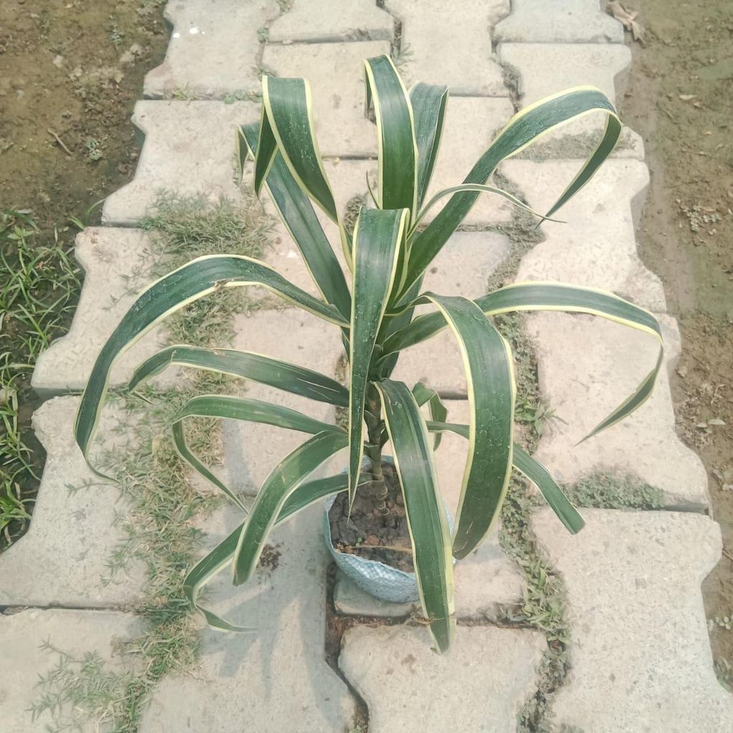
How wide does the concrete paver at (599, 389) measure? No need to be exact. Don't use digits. two hundred fourteen millimetres
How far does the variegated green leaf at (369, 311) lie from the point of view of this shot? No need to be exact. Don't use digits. seven hundred fifty-seven millimetres
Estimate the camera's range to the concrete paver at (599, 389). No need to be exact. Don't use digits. one thousand two hundred ninety-five millimetres
